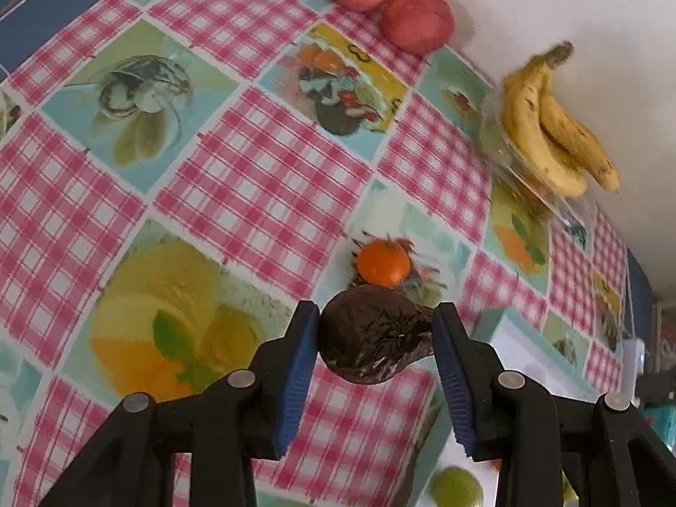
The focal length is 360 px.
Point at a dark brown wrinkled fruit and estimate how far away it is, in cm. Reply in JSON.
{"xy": [373, 331], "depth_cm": 10.6}
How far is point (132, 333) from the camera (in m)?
0.173
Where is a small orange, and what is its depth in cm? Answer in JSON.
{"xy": [383, 262], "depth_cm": 24.6}
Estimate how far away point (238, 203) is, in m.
0.235
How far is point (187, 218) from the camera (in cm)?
21.3
